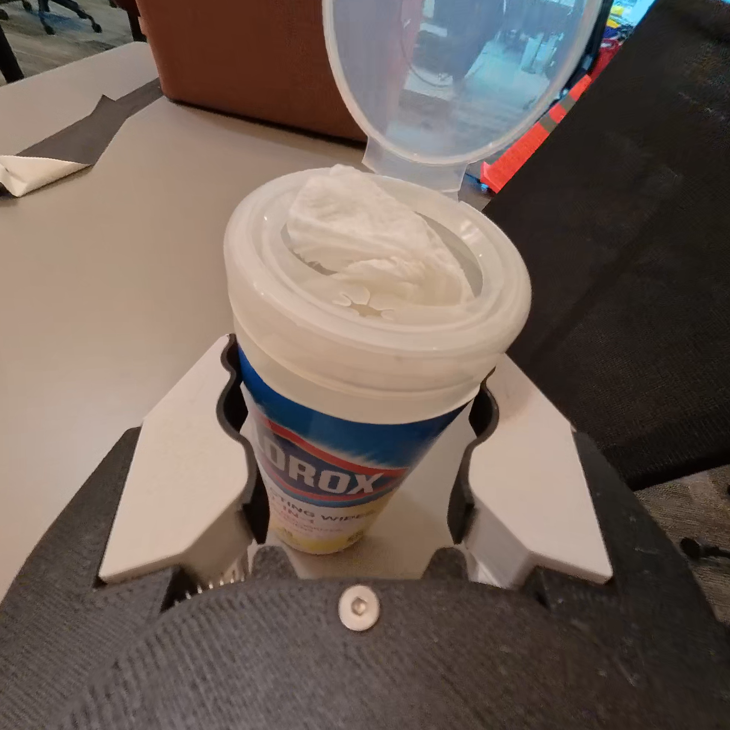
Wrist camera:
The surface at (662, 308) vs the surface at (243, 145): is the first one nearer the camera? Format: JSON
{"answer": true}
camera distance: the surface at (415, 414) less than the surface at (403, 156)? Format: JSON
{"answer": true}
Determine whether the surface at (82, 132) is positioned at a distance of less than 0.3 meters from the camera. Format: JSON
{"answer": false}
